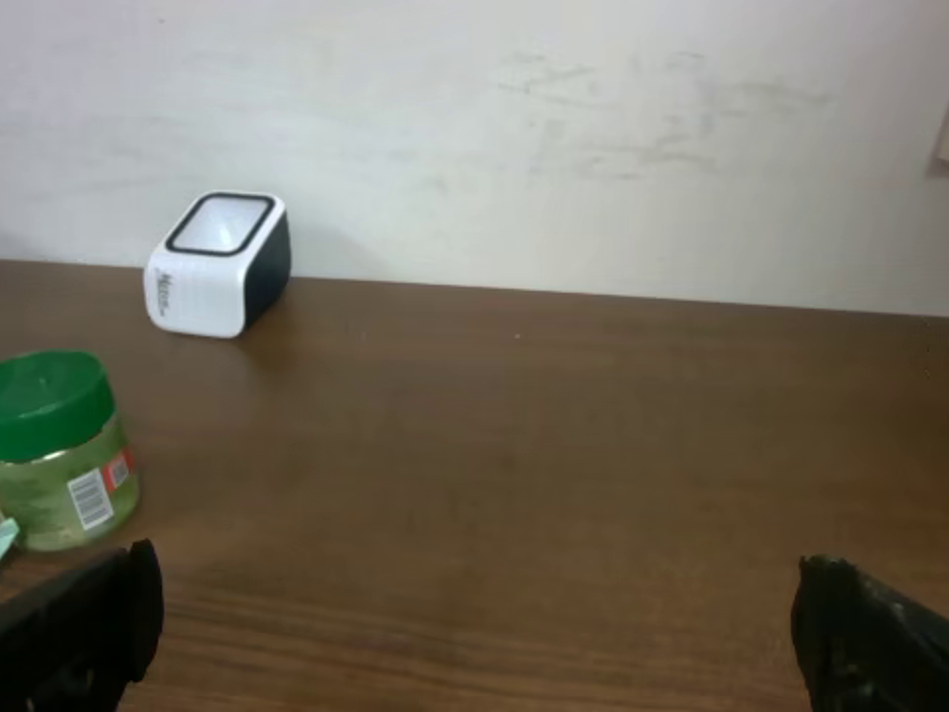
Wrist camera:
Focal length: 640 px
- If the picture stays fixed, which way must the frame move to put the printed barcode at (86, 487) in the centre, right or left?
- left
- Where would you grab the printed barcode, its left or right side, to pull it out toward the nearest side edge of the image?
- left
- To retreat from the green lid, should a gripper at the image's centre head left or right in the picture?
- right
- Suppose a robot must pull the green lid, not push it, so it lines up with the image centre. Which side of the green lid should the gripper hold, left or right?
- right
